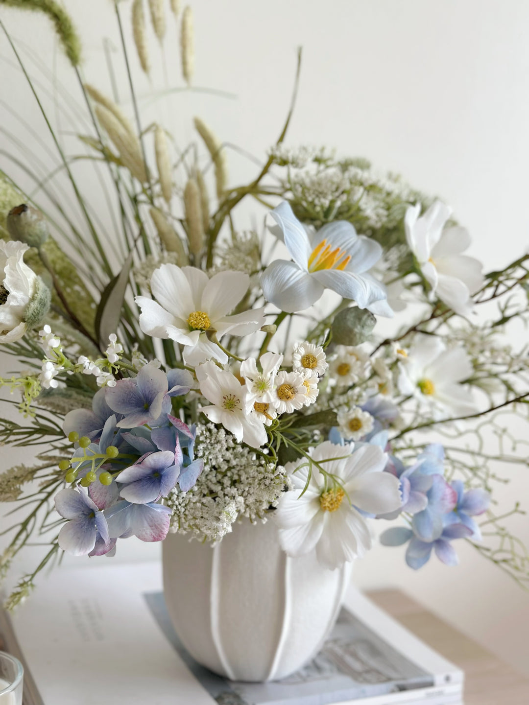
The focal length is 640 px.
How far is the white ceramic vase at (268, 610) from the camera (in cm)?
59.9
